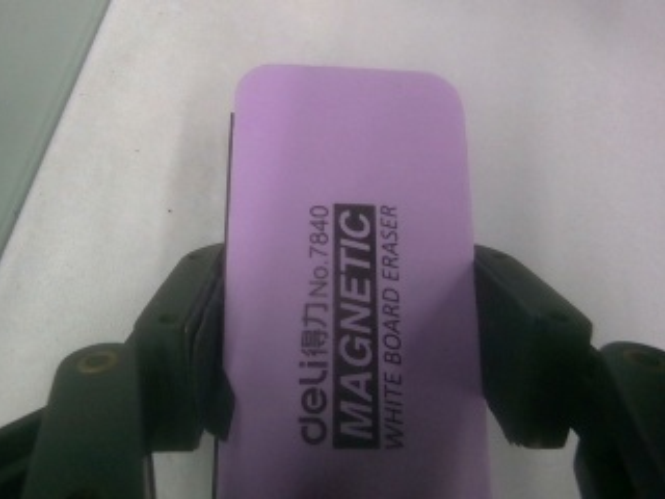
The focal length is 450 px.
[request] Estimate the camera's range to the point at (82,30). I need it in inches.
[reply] 4.6
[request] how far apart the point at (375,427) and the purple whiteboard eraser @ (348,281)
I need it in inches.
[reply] 0.9
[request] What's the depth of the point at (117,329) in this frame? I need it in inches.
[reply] 4.1
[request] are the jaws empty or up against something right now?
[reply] They're up against something, with one finger on each side of the eraser.
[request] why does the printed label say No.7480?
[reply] It doesn't, the label reads No.7840.
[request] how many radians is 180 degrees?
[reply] 180 degrees is pi radians, about 3.14.
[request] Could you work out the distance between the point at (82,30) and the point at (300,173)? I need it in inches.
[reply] 3.4
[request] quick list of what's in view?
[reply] A purple magnetic whiteboard eraser, two dark gripper fingers and a pale surface, with a grey-green area at the upper left.
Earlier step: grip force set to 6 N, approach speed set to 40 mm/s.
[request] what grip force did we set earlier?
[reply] Grip force was set to 6 N.
